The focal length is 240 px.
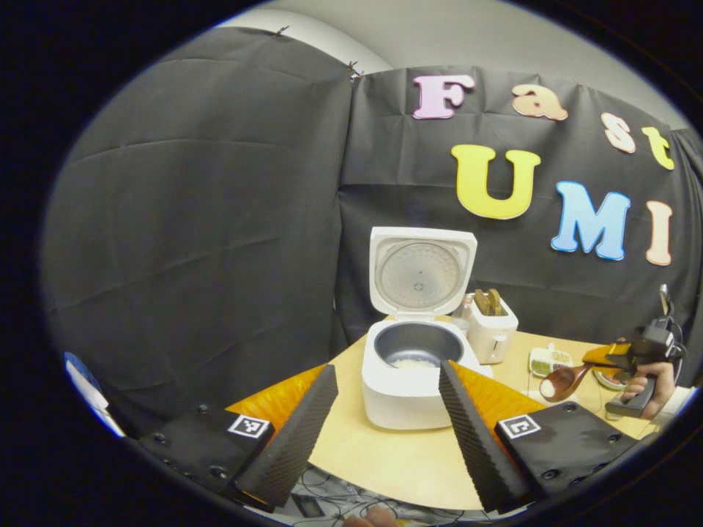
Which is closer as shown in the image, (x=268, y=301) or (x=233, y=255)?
(x=233, y=255)

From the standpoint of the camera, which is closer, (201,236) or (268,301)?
(201,236)

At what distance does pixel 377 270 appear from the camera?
1.873 ft

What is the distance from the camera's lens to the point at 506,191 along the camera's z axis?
72.6 centimetres

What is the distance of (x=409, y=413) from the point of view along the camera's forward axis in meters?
0.330

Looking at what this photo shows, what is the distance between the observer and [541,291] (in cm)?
70.4

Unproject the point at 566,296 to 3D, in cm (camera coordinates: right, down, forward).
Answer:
(85.8, 15.1, 63.4)

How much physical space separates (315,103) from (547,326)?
1.570 meters

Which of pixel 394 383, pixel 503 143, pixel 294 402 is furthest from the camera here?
pixel 503 143

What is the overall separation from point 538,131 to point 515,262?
2.172ft

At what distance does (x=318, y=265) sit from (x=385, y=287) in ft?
1.776

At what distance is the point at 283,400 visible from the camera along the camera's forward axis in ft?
0.317

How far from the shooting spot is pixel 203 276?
0.656 metres

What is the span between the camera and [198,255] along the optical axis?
2.087 feet

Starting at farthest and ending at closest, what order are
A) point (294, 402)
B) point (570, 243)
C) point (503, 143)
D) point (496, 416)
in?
point (503, 143) → point (570, 243) → point (294, 402) → point (496, 416)

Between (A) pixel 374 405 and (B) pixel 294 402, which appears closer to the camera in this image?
(B) pixel 294 402

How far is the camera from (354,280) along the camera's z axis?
121.5cm

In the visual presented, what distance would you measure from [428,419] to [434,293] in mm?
364

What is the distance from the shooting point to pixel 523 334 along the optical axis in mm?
697

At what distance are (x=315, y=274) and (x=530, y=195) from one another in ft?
3.282

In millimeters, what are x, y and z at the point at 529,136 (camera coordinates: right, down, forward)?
(687, -604, 597)

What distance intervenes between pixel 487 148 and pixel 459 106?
0.289 m

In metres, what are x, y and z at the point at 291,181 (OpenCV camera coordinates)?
(-0.258, -0.376, 0.885)
